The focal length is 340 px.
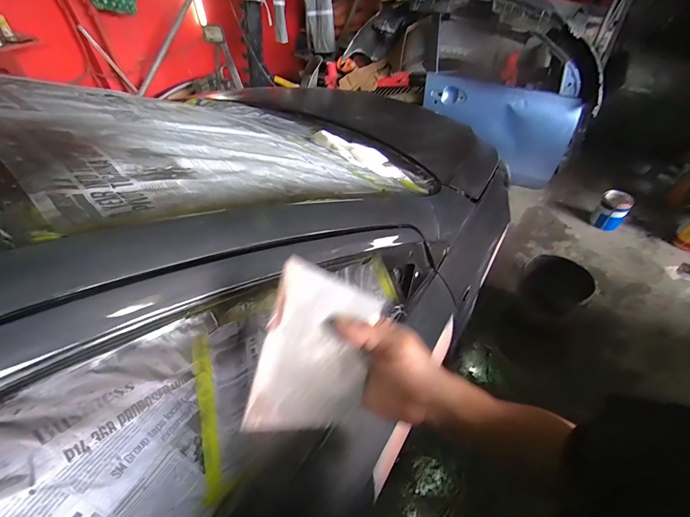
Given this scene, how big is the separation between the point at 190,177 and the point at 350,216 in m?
0.245

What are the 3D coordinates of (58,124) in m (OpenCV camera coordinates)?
(-0.404, -0.189, 0.473)

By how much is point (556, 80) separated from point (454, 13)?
2.472 feet

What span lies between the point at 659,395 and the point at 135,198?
214.9 cm

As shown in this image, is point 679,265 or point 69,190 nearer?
point 69,190

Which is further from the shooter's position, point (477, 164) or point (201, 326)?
point (477, 164)

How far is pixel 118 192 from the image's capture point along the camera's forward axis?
36.6 centimetres

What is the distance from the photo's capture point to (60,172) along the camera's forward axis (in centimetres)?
35.5

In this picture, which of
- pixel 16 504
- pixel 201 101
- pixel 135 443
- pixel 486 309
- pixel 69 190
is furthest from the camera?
pixel 486 309

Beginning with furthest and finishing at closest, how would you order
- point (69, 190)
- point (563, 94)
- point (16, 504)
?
point (563, 94), point (69, 190), point (16, 504)

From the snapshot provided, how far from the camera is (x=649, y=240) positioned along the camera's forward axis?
1.954 meters

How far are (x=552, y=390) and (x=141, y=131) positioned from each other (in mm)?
1984

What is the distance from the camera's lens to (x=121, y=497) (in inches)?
11.31

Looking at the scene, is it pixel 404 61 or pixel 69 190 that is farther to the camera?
pixel 404 61

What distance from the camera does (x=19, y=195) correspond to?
1.021 ft

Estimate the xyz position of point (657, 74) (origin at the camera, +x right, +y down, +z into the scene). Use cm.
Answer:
(178.6, -105.0, 191.8)

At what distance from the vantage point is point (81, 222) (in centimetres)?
30.7

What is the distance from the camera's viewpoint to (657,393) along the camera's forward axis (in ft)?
5.073

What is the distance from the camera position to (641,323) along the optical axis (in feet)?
5.243

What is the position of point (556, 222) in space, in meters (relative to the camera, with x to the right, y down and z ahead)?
(1.444, -0.245, 2.292)

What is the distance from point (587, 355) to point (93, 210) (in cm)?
200.4

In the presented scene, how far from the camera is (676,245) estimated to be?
1.894 metres

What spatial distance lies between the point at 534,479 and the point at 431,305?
387 mm
